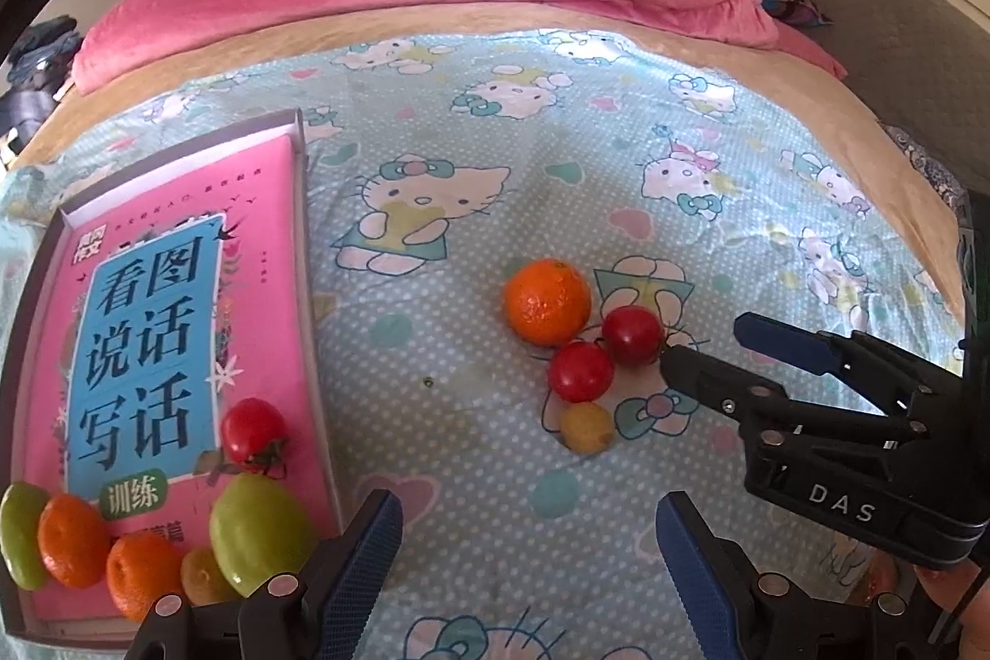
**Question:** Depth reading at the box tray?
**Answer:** ~21.3 centimetres.

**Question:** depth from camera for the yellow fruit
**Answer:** ~19.0 centimetres.

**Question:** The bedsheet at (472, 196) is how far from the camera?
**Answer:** ~25.6 centimetres.

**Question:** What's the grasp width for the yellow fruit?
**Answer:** ~2.4 centimetres.

